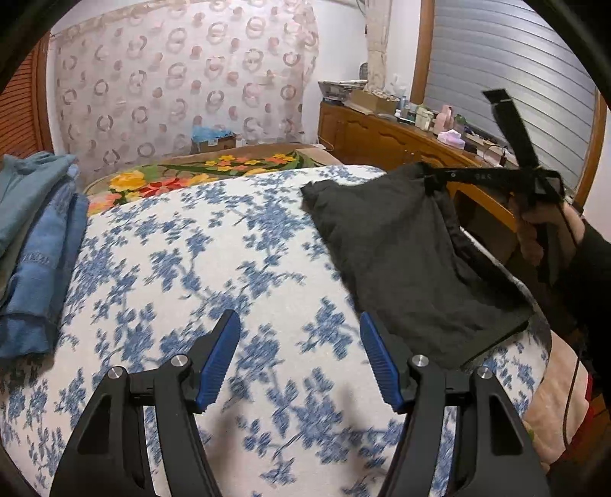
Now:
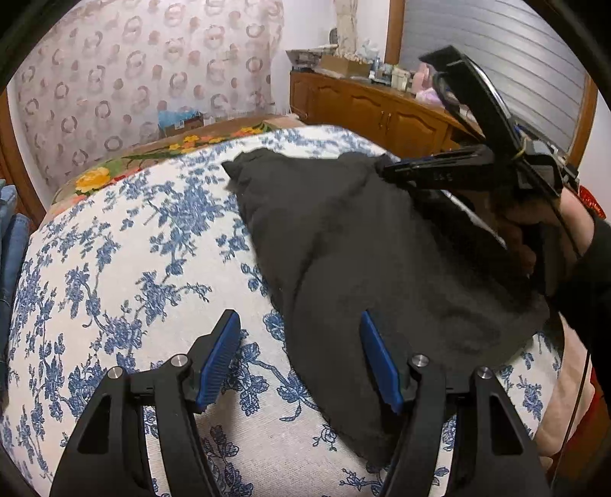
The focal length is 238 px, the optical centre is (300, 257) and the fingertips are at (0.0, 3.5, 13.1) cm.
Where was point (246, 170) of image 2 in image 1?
[321, 196]
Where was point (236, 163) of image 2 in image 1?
[313, 190]
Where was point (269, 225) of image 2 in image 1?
[343, 241]
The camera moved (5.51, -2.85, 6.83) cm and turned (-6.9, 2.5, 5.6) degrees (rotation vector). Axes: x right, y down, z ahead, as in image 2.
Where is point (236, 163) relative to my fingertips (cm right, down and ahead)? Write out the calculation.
Same point in image 1: (313, 190)
Lens distortion: too large to triangulate
Depth ~ 22.0 cm
Right of the camera ~ -6.4 cm
Down from the camera ~ -9.5 cm
Offset = (right, down, depth) - fingertips = (-6.4, -9.5, 22.0) - (0.0, 3.5, 13.1) = (-6.4, -13.0, 8.9) cm
Would the fingertips close on that exact spot? no
